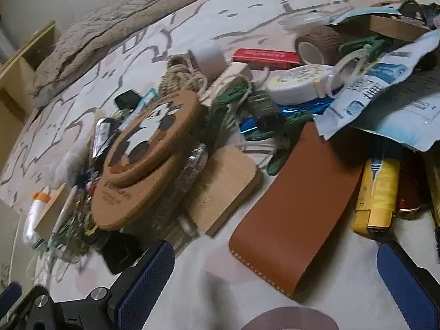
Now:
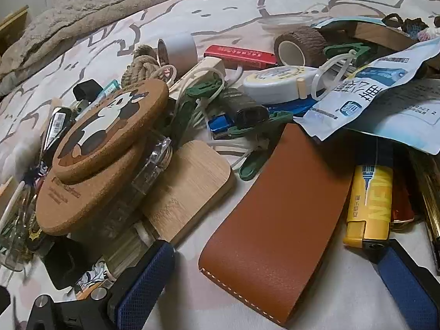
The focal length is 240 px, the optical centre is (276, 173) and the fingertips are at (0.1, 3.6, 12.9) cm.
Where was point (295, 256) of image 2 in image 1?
[303, 240]
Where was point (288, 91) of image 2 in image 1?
[308, 92]
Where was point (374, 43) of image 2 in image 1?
[386, 36]
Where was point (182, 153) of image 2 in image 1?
[216, 156]
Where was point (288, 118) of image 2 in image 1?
[308, 117]
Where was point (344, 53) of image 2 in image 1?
[358, 49]
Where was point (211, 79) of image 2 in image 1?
[239, 84]
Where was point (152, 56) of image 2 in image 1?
[185, 64]
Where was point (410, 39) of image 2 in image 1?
[421, 28]
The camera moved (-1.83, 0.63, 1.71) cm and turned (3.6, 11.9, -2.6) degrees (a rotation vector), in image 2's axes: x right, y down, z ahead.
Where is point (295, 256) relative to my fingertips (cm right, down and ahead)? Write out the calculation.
In image 1: (303, 240)
Lens distortion: small
Corrected for the turn = (303, 240) rotated by (-3.6, -11.9, 2.6) degrees = (250, 257)
Shift in x = 250 - 295 = -45 px
Pixels from centre = 250 - 276 = -26 px
Depth = (focal length * move right - pixels from centre * move ahead) / shift = (240 * (-1.83) - (-26) * 1.71) / (-45) = (-439.2 - (-44.46)) / (-45) = -394.74 / (-45) = 8.8 cm
Right of the camera ≈ 0.7 cm
Down from the camera ≈ 3.2 cm
Offset = (right, down, depth) - fingertips = (0.7, 3.2, 8.8) - (0.1, 3.6, 12.9) = (0.6, -0.4, -4.1) cm
Would the fingertips close on that exact spot? maybe
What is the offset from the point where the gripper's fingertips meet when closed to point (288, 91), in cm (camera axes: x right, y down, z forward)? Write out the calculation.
In image 1: (308, 92)
Lens distortion: small
Corrected for the turn = (308, 92) rotated by (-3.6, -11.9, 2.6) degrees = (261, 109)
Shift in x = 261 - 288 = -27 px
Pixels from centre = 261 - 276 = -15 px
Depth = (focal length * move right - pixels from centre * move ahead) / shift = (240 * (-1.83) - (-15) * 1.71) / (-27) = (-439.2 - (-25.65)) / (-27) = -413.55 / (-27) = 15.3 cm
Right of the camera ≈ 0.8 cm
Down from the camera ≈ -5.4 cm
Offset = (right, down, depth) - fingertips = (0.8, -5.4, 15.3) - (0.1, 3.6, 12.9) = (0.7, -9.0, 2.4) cm
Would the fingertips close on that exact spot? no
